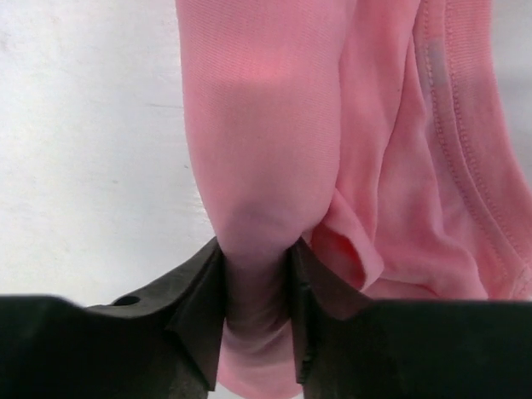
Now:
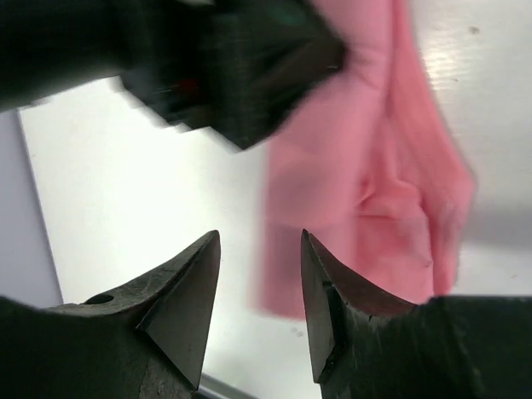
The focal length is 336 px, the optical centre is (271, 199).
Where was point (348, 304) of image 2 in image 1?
on the gripper
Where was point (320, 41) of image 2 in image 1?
out of view
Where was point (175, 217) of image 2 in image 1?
[20, 236]
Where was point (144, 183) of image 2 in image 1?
out of view
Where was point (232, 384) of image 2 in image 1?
out of view
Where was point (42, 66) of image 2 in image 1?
moved
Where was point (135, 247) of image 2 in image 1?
out of view
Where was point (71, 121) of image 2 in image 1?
out of view
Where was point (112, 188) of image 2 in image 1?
out of view
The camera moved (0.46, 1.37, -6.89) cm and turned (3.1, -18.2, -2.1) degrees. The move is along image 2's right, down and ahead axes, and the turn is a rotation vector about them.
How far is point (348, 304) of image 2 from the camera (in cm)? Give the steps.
Match in image 1: it moves with the camera, so can't triangulate
Depth ≈ 7.2 cm
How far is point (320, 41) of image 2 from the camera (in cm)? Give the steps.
Match in image 1: out of view, so can't triangulate
Depth ≈ 14.8 cm
